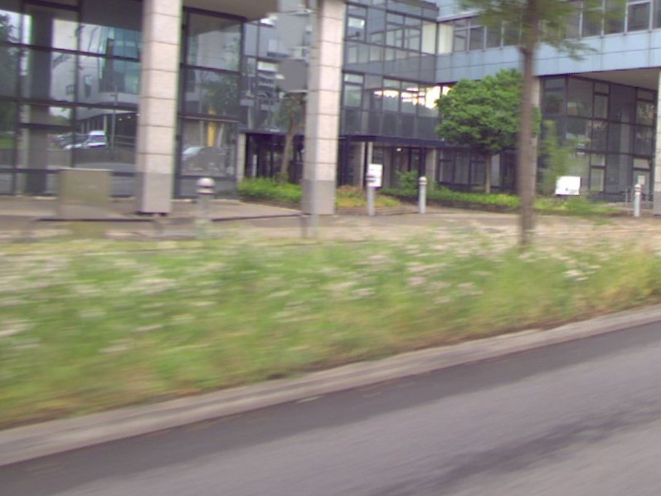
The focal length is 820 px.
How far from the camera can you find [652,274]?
814cm

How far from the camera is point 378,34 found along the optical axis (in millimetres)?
42071

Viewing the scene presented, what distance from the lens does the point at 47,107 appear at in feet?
82.3

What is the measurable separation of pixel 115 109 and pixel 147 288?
69.1 ft

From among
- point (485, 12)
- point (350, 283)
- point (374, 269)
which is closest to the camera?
point (350, 283)

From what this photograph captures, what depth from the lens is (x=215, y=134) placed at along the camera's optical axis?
28126mm

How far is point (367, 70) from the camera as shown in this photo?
42.0m

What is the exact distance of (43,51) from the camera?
80.4 ft

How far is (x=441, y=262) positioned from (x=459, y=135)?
3077 cm

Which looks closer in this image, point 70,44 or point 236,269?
point 236,269

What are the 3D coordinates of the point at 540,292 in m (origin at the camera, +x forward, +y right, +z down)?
(7.31, 1.88, 0.38)

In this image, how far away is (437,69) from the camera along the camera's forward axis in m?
44.4

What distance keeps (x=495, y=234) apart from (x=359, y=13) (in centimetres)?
3329

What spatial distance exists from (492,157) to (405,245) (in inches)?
1401

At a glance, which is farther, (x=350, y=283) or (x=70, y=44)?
(x=70, y=44)

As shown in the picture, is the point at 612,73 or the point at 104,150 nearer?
the point at 104,150

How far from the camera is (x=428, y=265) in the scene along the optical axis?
712cm

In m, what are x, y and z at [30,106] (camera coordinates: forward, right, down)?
(24.78, -8.81, -4.04)

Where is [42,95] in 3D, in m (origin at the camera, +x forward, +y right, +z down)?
(24.61, -8.41, -4.32)

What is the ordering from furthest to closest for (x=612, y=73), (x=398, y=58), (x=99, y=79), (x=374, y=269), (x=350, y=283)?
(x=398, y=58)
(x=612, y=73)
(x=99, y=79)
(x=374, y=269)
(x=350, y=283)

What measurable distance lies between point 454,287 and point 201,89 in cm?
2170

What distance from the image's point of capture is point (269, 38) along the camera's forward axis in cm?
3861

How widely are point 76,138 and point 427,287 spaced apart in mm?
20548
